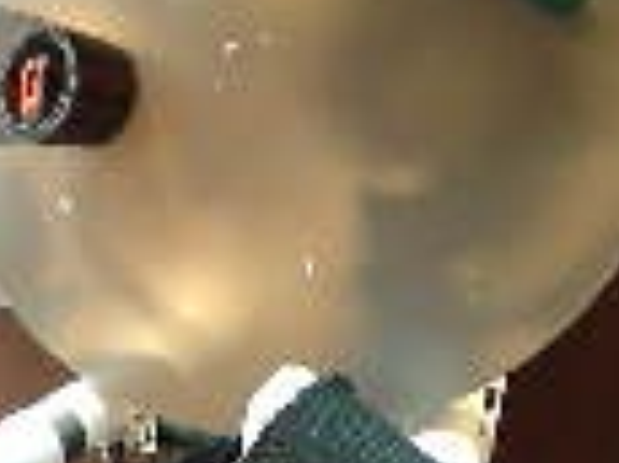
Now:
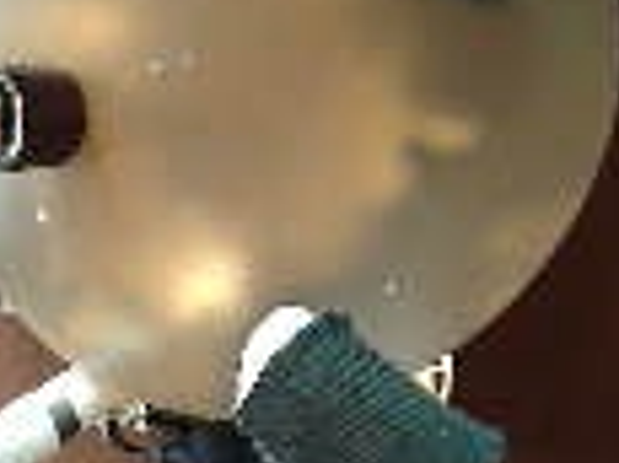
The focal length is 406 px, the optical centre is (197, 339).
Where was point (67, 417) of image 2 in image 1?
[73, 432]
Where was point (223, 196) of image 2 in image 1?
[283, 196]
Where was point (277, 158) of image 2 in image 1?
[348, 161]
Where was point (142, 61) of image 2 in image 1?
[204, 49]
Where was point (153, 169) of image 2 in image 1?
[204, 162]
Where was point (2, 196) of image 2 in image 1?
[12, 185]
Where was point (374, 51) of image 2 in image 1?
[455, 66]
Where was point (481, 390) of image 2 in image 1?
hidden
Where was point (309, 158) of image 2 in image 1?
[383, 163]
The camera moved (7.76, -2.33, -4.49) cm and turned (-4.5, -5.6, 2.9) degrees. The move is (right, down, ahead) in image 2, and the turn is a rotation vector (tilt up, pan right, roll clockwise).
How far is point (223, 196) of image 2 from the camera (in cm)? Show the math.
Match in image 1: (283, 196)
Lens distortion: too large to triangulate
Depth ≈ 36.9 cm
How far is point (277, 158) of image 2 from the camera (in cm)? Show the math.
Match in image 1: (348, 161)
Lens distortion: too large to triangulate
Depth ≈ 32.8 cm
